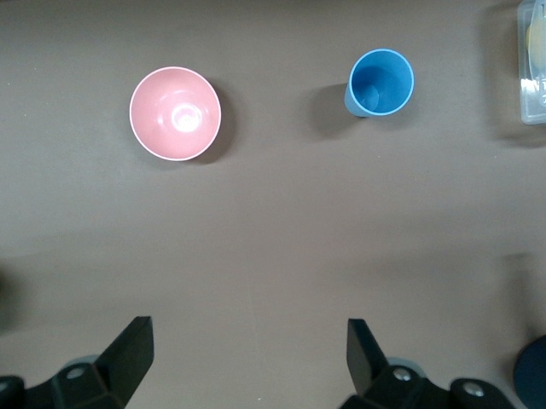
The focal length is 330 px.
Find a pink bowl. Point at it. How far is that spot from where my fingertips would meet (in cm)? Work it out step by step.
Where the fingertips would meet: at (253, 325), depth ≈ 16.4 cm
Pink bowl: at (175, 114), depth ≈ 52.3 cm
Ahead = object depth − fingertip depth = 52.3 − 16.4 = 35.9 cm
Right of the fingertips ≈ -14.8 cm
Down from the fingertips ≈ -20.5 cm
Straight-line distance = √(ahead² + right² + down²) = √(35.9² + (-14.8)² + (-20.5)²) = 43.9 cm
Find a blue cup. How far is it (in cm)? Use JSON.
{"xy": [380, 85], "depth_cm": 50.1}
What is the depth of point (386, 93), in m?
0.493
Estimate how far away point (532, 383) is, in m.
0.545
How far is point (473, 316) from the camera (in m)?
0.559
